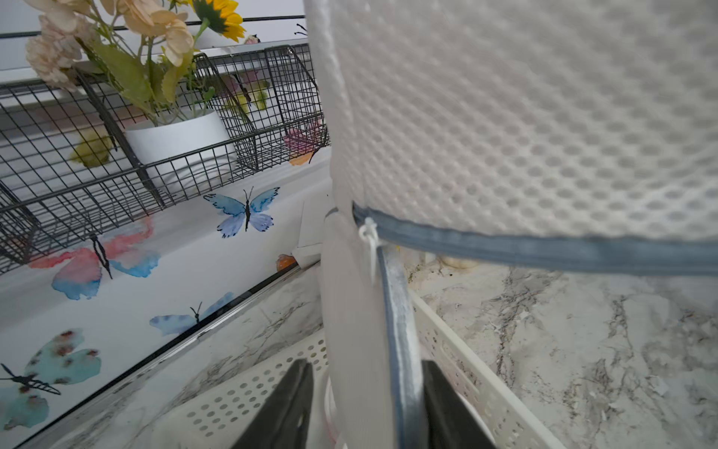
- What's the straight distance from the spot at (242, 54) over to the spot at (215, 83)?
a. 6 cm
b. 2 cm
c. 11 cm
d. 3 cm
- a
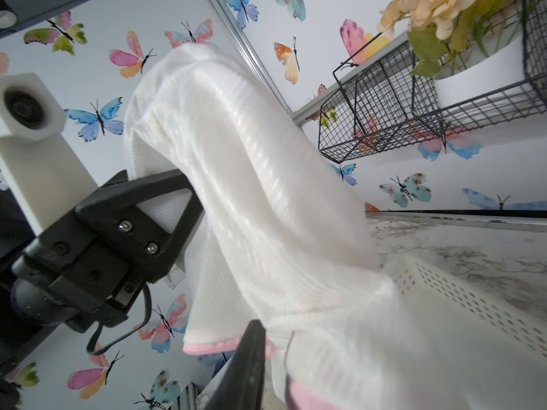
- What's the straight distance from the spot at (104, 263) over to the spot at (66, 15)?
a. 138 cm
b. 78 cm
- b
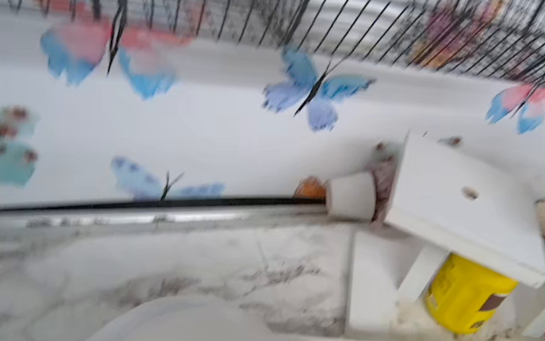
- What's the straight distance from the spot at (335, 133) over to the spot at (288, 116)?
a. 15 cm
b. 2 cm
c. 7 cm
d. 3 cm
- c
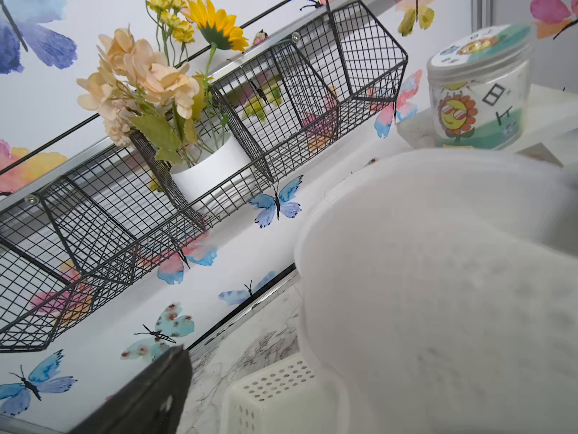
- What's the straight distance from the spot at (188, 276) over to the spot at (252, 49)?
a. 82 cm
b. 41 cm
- b
